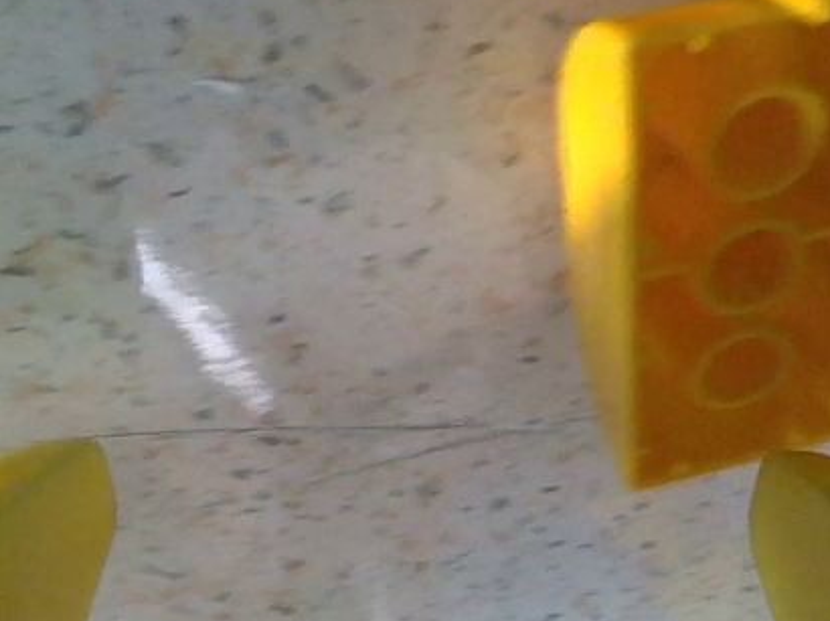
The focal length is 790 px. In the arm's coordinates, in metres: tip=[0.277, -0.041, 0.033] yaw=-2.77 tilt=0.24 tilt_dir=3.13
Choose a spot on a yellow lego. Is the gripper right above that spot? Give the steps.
Yellow lego: pixel (735, 138)
Where the gripper would land: (394, 352)
Error right in the image ≈ 0.032 m
Error up in the image ≈ 0.041 m
Image right, in the arm's axes = (cos(yaw), sin(yaw)) = (cos(-2.77), sin(-2.77)) = (-0.932, -0.363)
Image up, in the arm's axes = (-sin(yaw), cos(yaw)) = (0.363, -0.932)
Move = error right × image right + error up × image up = 0.032 × (-0.932, -0.363) + 0.041 × (0.363, -0.932) = (-0.015, -0.050) m
New position = tip + move = (0.277, -0.041) + (-0.015, -0.050) = (0.262, -0.091) m
Distance to move = √((-0.015)² + (-0.050)²) = 0.052 m
Lined up (within 0.02 m)? 0.052 ≥ 0.02, so no
